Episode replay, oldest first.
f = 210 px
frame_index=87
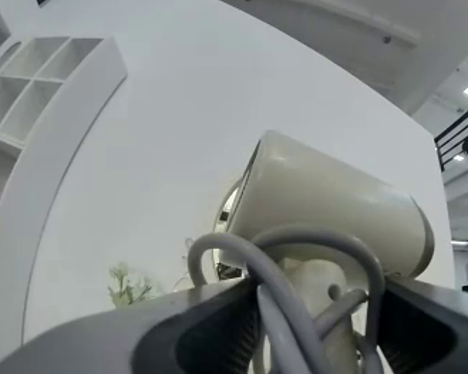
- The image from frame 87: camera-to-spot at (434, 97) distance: 347 cm.
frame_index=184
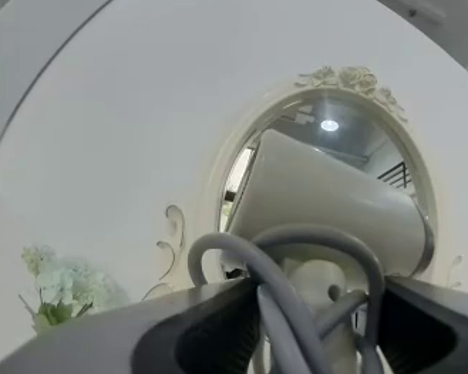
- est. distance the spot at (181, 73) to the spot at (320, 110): 35 cm.
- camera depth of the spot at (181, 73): 51 cm.
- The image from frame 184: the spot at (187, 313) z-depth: 8 cm.
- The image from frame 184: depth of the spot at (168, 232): 37 cm.
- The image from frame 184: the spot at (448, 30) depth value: 214 cm.
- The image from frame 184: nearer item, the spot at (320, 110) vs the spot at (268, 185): The spot at (268, 185).
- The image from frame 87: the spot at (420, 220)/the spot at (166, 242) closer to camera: The spot at (420, 220).
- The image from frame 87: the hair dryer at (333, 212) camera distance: 9 cm.
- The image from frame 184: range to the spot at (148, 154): 43 cm.
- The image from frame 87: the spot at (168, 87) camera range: 108 cm.
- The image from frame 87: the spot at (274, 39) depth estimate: 126 cm.
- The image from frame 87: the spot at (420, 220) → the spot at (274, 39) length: 156 cm.
